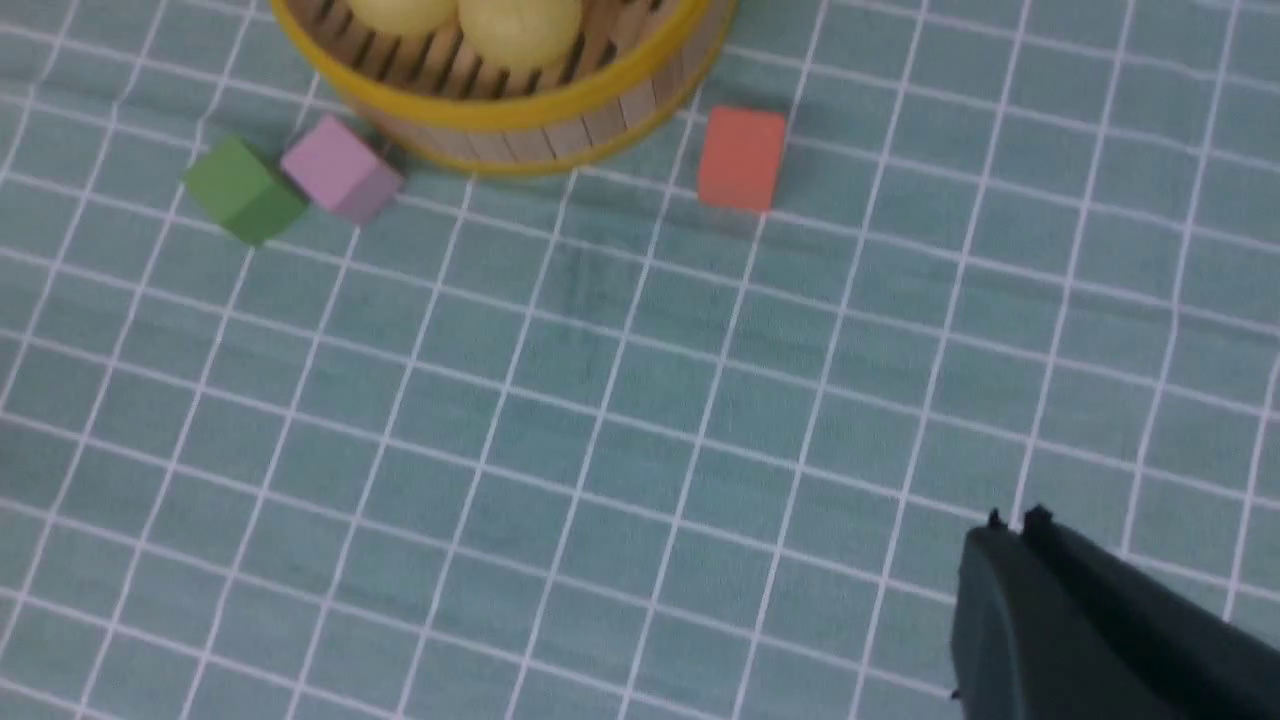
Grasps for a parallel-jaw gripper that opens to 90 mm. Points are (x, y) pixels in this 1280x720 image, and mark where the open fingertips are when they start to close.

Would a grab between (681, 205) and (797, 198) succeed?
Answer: Yes

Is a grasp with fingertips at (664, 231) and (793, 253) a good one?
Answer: No

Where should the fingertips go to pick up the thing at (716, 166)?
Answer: [[687, 163], [802, 181]]

